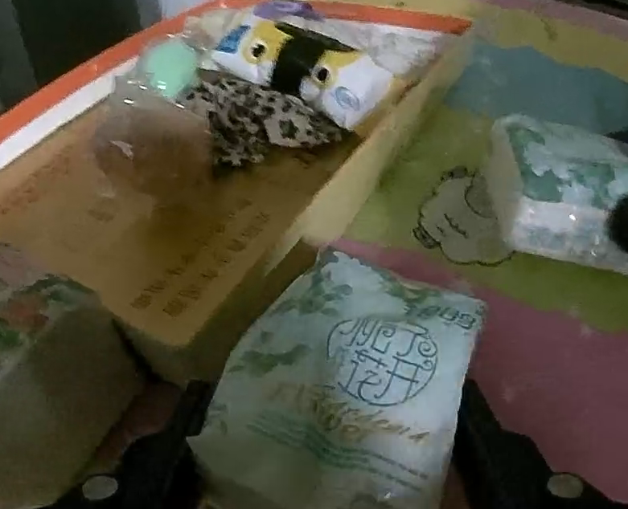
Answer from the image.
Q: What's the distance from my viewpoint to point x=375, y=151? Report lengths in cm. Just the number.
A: 20.2
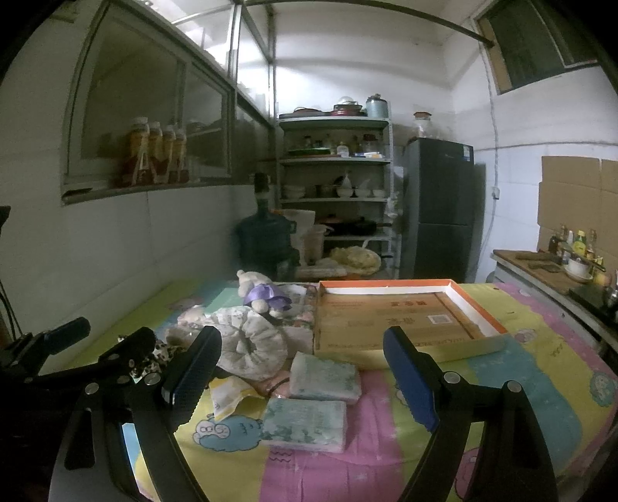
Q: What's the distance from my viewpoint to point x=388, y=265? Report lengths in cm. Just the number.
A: 225.2
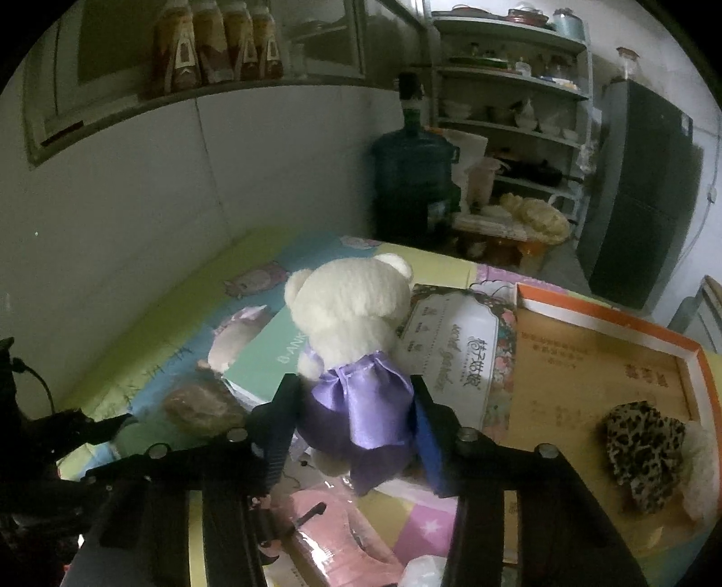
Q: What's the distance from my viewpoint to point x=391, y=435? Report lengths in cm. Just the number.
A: 8.6
